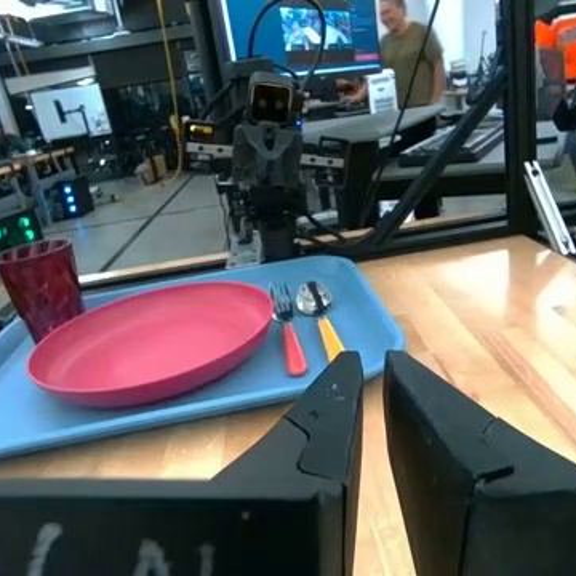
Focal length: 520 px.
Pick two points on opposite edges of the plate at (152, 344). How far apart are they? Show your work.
Physical size ≈ 23.8 cm
Opposite edges: (32, 380), (270, 312)
Size in the image = √((270 − 32)² + (380 − 312)²) = 248 px
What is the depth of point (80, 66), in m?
5.337
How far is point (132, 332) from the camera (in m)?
0.608
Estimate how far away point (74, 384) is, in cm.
50.3
